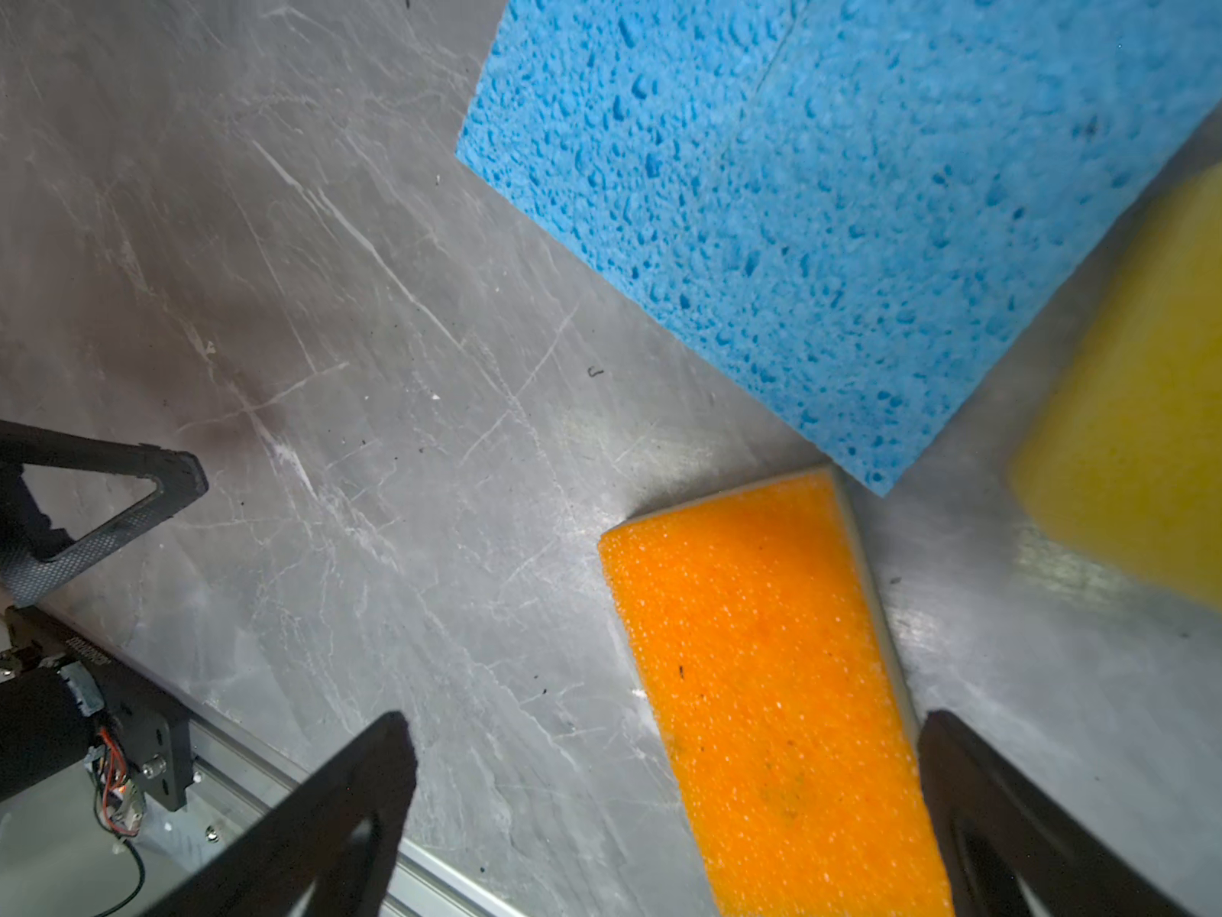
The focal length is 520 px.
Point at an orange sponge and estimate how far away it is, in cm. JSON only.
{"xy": [740, 581], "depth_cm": 13.8}
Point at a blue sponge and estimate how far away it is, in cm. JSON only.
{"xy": [842, 179], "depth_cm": 11.4}
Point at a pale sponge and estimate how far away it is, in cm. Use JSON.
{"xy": [1219, 453], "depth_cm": 9.1}
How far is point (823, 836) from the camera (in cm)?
14.1
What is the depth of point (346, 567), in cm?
22.7
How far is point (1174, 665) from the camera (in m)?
0.12
